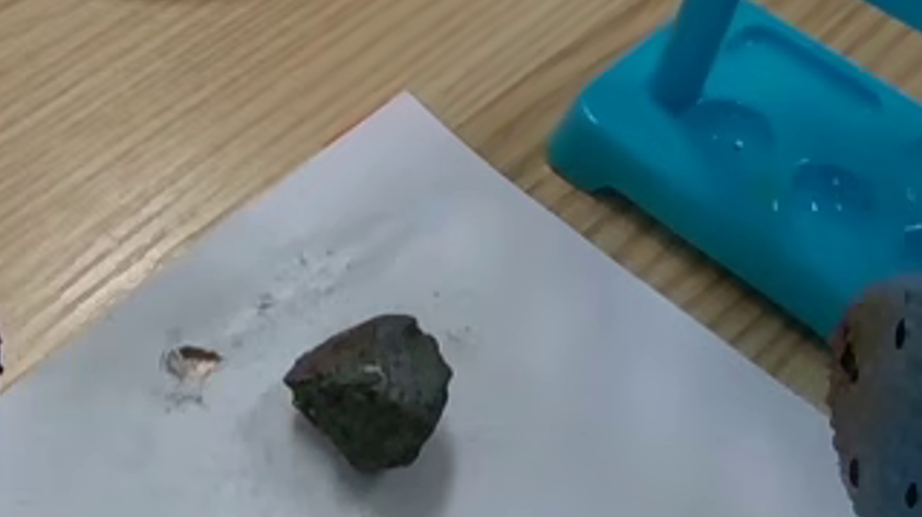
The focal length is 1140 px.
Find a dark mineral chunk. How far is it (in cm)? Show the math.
Position in the image: (371, 388)
Edge pixels: (328, 436), (428, 336)
Size in pixels = √((428 − 328)² + (436 − 336)²) = 141 px
Actual size ≈ 2.3 cm
Distance from the camera = focal length × actual size / size in pixels = 1140 × 2.3 / 141 = 18.6 cm
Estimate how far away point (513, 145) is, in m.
0.23
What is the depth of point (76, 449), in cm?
18.9
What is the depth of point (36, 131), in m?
0.23
